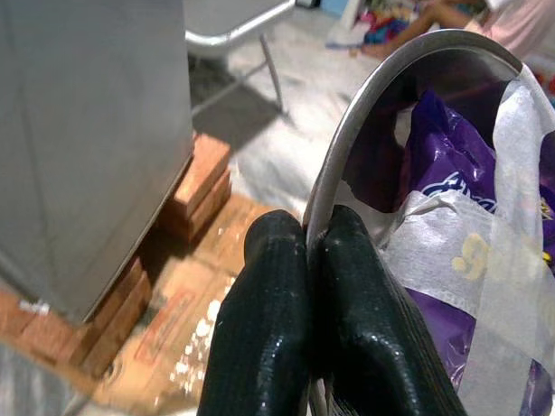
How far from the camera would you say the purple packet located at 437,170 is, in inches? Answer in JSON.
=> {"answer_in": 4.6}
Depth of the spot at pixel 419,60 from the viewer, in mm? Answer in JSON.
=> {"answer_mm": 126}
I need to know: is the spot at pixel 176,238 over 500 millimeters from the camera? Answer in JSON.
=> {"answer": true}
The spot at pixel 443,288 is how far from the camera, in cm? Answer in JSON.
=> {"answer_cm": 10.2}
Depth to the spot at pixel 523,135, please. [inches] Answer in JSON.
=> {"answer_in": 5.1}
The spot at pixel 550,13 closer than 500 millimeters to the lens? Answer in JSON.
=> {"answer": false}
